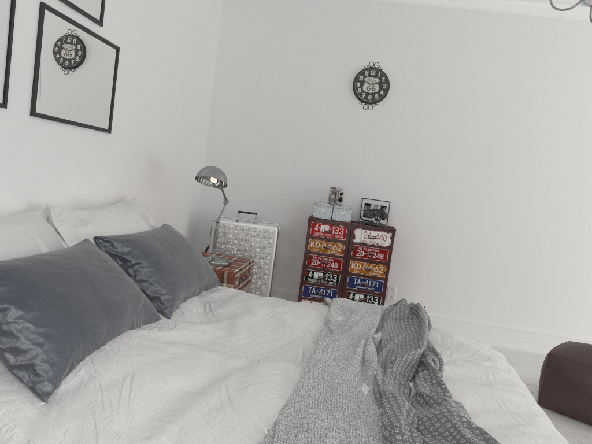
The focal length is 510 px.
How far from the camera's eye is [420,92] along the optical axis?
14.9 ft

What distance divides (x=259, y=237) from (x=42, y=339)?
10.1ft

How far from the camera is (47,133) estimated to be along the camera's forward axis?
2.37m

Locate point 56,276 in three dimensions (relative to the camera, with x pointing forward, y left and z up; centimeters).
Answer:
(167, 78, -18)

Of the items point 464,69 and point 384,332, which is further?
point 464,69

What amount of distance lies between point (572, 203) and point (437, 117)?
54.2 inches

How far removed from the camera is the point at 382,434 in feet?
4.61

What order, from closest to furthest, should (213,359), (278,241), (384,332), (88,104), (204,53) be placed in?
(213,359)
(384,332)
(88,104)
(204,53)
(278,241)

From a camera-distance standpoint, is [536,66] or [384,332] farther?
[536,66]

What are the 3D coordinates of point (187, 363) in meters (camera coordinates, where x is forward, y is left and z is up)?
(1.78, 0.38, -0.49)

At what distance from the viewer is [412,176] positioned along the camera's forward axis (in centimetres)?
459

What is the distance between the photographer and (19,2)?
2.07 meters

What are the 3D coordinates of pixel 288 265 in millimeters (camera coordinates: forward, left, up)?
(4780, 67, -402)

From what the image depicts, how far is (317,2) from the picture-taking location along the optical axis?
459 centimetres

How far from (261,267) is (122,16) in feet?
7.75

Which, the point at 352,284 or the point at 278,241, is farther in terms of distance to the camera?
the point at 278,241

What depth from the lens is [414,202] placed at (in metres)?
4.61

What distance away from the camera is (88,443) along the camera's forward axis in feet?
4.31

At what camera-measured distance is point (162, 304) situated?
2.30 metres

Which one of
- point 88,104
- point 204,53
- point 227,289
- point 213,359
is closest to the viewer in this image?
point 213,359

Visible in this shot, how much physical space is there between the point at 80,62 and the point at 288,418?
6.66 ft

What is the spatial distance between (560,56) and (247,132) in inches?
110

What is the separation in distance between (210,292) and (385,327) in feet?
3.22
